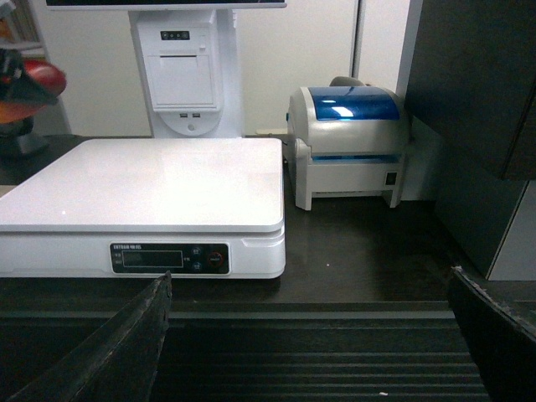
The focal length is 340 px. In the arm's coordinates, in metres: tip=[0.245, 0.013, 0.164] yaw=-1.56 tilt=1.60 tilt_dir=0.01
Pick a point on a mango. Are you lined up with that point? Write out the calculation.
Mango: pixel (52, 78)
Spot straight below the gripper: below the image
Error right in the image ≈ -0.276 m
Error up in the image ≈ 0.340 m
Image right, in the arm's axes = (cos(yaw), sin(yaw)) = (cos(-1.56), sin(-1.56)) = (0.011, -1.000)
Image up, in the arm's axes = (-sin(yaw), cos(yaw)) = (1.000, 0.011)
Move = error right * image right + error up * image up = -0.276 * (0.011, -1.000) + 0.340 * (1.000, 0.011) = (0.337, 0.280) m
New position = tip + move = (0.245, 0.013) + (0.337, 0.280) = (0.582, 0.293) m
Length of the move = sqrt(0.337^2 + 0.280^2) = 0.438 m
Lined up (within 0.02 m)? 0.438 >= 0.02, so no
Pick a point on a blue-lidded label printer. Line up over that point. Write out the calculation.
Blue-lidded label printer: pixel (347, 141)
Spot straight below the gripper: below the image
Error right in the image ≈ 0.091 m
Error up in the image ≈ 0.409 m
Image right, in the arm's axes = (cos(yaw), sin(yaw)) = (cos(-1.56), sin(-1.56)) = (0.011, -1.000)
Image up, in the arm's axes = (-sin(yaw), cos(yaw)) = (1.000, 0.011)
Move = error right * image right + error up * image up = 0.091 * (0.011, -1.000) + 0.409 * (1.000, 0.011) = (0.410, -0.087) m
New position = tip + move = (0.245, 0.013) + (0.410, -0.087) = (0.655, -0.074) m
Length of the move = sqrt(0.410^2 + (-0.087)^2) = 0.419 m
Lined up already (within 0.02 m)? 0.419 >= 0.02, so no
